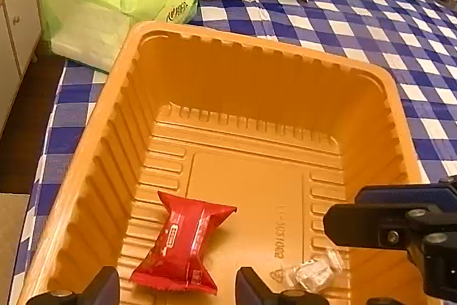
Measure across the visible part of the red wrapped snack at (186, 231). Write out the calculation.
True size: about 5.7 cm
Edge pixels: (172, 291), (194, 199)
Size in pixels = sqrt((194 - 172)^2 + (291 - 199)^2) = 95 px
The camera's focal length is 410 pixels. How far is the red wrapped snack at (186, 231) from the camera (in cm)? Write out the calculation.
Depth = focal length * true size / size in pixels = 410 * 5.7 / 95 = 24.6 cm
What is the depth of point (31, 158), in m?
1.140
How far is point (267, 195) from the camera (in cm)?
29.2
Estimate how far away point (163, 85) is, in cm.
32.5
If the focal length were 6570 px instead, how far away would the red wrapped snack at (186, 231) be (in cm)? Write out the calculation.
Depth = focal length * true size / size in pixels = 6570 * 5.7 / 95 = 394.2 cm
